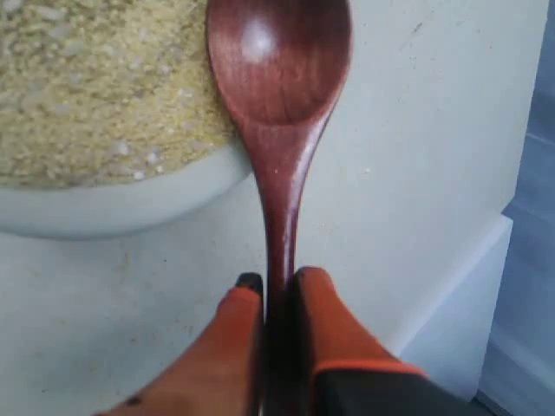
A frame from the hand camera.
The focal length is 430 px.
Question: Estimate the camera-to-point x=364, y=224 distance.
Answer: 13.7 in.

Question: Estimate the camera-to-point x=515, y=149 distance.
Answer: 20.9 in.

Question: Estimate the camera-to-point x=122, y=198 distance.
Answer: 4.7 in.

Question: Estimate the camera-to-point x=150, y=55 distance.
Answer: 4.6 in.

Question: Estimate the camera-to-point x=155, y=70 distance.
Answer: 4.7 in.

